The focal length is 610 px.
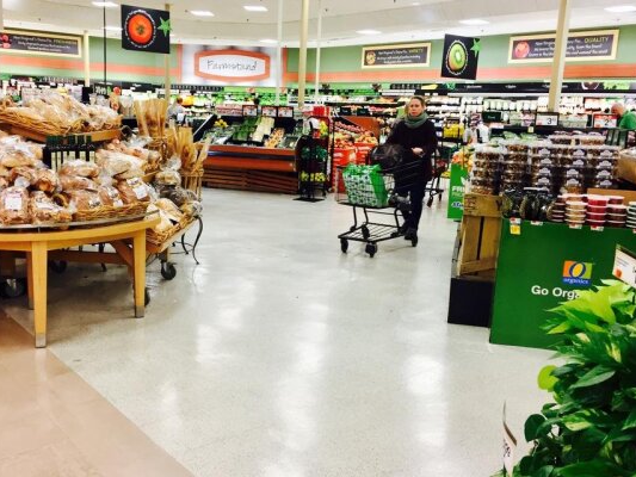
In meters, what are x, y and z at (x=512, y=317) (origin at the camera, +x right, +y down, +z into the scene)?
(1.18, 0.48, 3.78)

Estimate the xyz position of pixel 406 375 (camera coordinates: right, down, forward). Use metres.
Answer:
(0.47, 0.73, 3.30)

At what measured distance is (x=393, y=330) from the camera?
158 inches

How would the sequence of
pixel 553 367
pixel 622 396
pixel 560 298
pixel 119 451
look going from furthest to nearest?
1. pixel 560 298
2. pixel 119 451
3. pixel 553 367
4. pixel 622 396

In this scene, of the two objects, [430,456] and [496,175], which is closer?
[430,456]

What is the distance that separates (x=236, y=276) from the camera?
5.20m

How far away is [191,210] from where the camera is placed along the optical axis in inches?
203

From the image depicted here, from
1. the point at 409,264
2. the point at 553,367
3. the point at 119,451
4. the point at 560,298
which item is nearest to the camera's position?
the point at 553,367

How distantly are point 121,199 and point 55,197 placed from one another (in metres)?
0.42

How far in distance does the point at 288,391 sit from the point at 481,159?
92.5 inches

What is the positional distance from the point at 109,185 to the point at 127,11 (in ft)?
30.9

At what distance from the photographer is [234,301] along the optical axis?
4.51 metres

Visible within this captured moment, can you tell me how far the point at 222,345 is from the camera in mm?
3620

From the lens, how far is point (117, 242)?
413 centimetres

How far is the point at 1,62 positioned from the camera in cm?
2245

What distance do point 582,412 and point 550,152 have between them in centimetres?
357

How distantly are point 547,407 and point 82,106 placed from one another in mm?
4356

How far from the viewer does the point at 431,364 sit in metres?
3.47

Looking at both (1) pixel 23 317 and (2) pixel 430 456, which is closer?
(2) pixel 430 456

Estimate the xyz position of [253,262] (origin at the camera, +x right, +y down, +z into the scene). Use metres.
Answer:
(-0.60, 0.23, 5.69)

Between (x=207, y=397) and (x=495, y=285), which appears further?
(x=495, y=285)

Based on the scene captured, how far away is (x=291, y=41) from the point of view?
2211cm

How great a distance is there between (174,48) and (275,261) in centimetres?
2128
